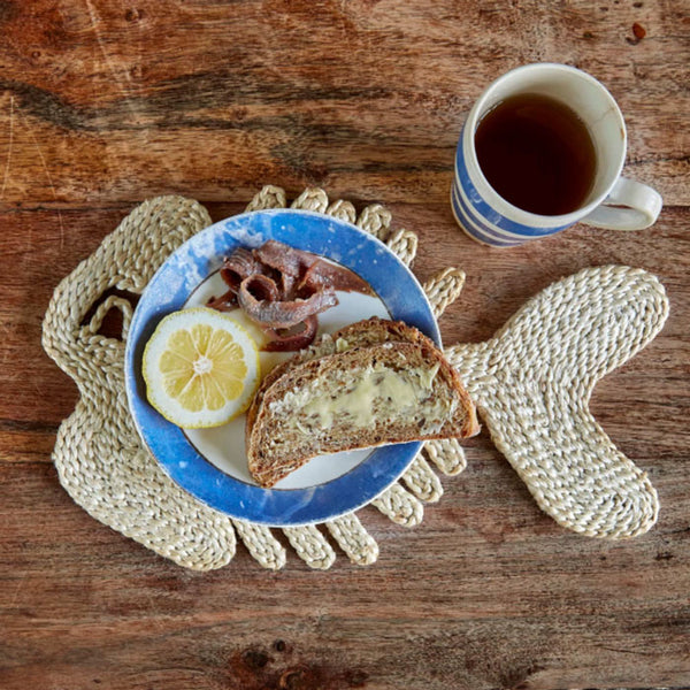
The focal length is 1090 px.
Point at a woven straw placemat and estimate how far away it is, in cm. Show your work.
Pixel: (493, 370)
Opposite edges: (79, 398), (641, 347)
Size in the image = sqrt((641 - 79)^2 + (398 - 347)^2) = 564 px
Actual size: about 33.2 cm
Distance from the camera = focal length * actual size / size in the image = 1090 * 33.2 / 564 = 64.2 cm
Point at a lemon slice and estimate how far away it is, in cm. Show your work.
Pixel: (200, 368)
Opposite edges: (192, 309), (208, 426)
Size in the image = sqrt((208 - 192)^2 + (426 - 309)^2) = 118 px
Actual size: about 6.4 cm
Distance from the camera = focal length * actual size / size in the image = 1090 * 6.4 / 118 = 59.1 cm
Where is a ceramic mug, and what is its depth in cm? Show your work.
Pixel: (607, 181)
Opposite edges: (453, 188), (626, 144)
Size in the image = sqrt((626 - 453)^2 + (188 - 144)^2) = 179 px
Actual size: about 9.5 cm
Distance from the camera = focal length * actual size / size in the image = 1090 * 9.5 / 179 = 57.8 cm
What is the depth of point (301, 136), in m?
0.643
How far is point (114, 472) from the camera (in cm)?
63.9
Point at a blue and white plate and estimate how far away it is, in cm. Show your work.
Pixel: (224, 444)
Opposite edges: (252, 520), (296, 212)
Size in the image = sqrt((296 - 252)^2 + (520 - 212)^2) = 311 px
Actual size: about 17.5 cm
Distance from the camera = focal length * actual size / size in the image = 1090 * 17.5 / 311 = 61.3 cm
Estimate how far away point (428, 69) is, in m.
0.644
